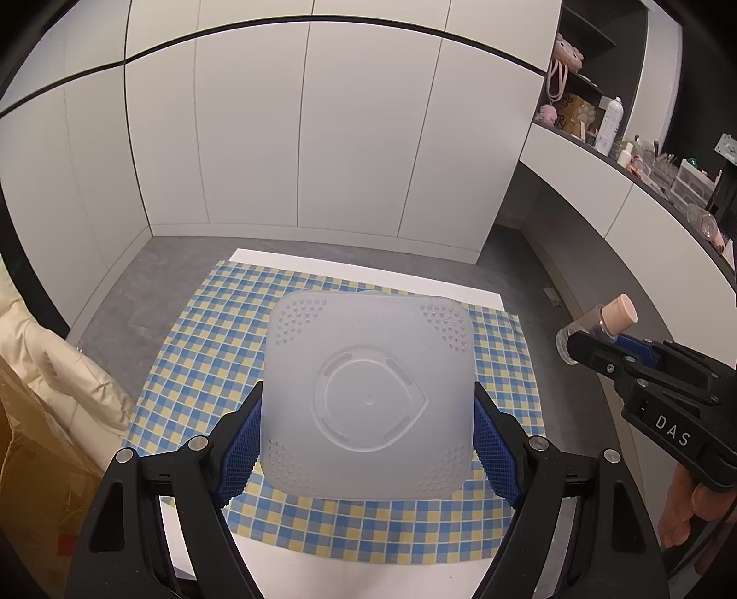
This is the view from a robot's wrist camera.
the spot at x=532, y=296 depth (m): 1.313
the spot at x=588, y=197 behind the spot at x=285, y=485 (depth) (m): 0.501
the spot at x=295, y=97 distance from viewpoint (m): 0.818
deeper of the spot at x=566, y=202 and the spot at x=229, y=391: spot at x=566, y=202
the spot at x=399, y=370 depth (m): 0.099
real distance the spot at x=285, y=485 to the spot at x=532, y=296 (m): 1.532
